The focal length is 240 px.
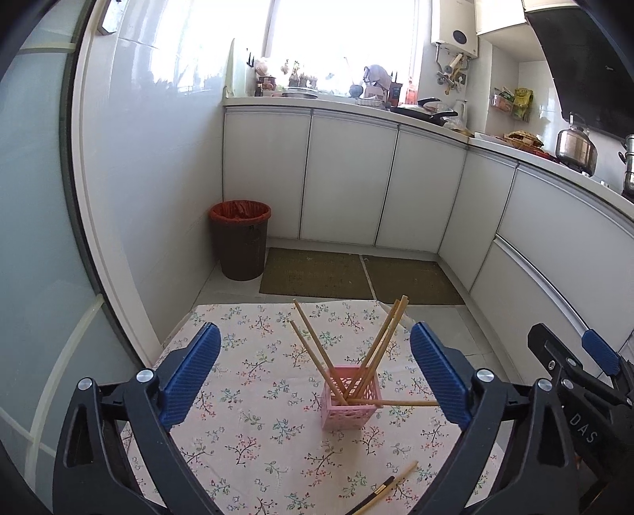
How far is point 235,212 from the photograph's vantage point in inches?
42.84

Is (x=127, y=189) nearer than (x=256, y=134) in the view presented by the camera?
Yes

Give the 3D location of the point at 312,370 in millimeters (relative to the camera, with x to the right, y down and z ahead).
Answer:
(-8, 214, 436)

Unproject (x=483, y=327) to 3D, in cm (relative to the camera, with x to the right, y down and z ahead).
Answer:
(75.6, 31.3, 89.7)

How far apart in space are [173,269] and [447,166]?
130.2 centimetres

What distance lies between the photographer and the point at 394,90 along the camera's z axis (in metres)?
1.297

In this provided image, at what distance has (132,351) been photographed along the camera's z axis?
332 mm

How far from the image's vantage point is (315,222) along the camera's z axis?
4.039 ft

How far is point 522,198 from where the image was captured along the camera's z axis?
0.667 meters

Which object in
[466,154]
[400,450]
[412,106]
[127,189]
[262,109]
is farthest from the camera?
[412,106]

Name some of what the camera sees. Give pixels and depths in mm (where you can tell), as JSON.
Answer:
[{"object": "pink basket", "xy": [350, 402]}, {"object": "floral worktop", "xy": [254, 444], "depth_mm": 293}]

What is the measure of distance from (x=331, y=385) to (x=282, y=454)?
147 mm

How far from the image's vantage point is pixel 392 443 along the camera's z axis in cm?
30.9

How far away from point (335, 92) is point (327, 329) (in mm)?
1547

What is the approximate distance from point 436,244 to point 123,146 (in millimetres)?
1470

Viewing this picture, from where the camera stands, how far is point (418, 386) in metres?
0.412

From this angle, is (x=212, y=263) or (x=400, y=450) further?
(x=212, y=263)

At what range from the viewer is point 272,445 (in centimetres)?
29.6
